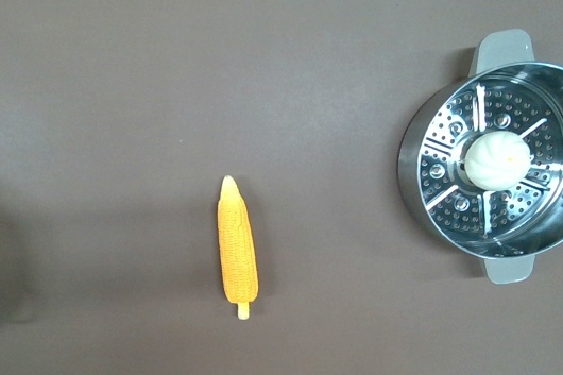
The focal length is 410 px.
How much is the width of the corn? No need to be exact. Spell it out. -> Five centimetres.
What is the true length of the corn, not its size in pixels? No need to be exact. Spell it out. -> Twenty-one centimetres.
